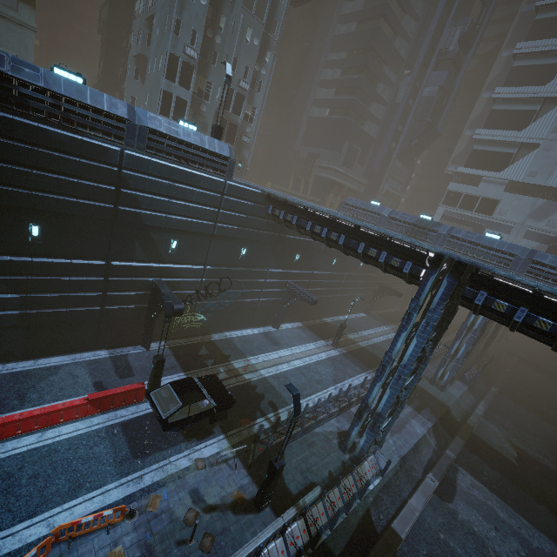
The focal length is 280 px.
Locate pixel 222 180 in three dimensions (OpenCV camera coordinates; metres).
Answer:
(-3.57, -6.22, 17.69)

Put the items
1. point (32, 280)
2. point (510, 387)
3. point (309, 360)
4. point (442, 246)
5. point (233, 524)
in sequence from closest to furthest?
point (233, 524), point (32, 280), point (309, 360), point (442, 246), point (510, 387)

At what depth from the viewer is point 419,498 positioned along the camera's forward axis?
588 inches

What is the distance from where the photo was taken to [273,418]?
651 inches

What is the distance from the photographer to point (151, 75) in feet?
87.2

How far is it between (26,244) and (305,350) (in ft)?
66.9

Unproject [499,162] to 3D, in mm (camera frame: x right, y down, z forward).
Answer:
(34287, -18056, 43281)

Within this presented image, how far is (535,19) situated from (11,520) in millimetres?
71982

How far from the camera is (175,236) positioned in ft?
57.3

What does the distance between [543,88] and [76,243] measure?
5952cm

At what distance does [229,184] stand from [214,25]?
68.7 feet

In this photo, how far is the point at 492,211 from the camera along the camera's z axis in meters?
43.4

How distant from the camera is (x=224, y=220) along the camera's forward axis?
749 inches

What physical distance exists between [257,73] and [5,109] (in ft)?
91.2

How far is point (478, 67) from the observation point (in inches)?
2238

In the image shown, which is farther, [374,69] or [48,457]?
[374,69]

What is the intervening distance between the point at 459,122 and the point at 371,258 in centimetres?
6532

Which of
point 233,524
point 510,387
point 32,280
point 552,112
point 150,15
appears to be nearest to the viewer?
point 233,524

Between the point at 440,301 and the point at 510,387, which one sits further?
the point at 510,387

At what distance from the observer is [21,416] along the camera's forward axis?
11.4 metres

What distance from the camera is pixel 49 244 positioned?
13602 millimetres

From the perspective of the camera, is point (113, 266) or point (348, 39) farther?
point (348, 39)

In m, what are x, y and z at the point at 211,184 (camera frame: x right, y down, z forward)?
(-4.14, -5.88, 17.33)
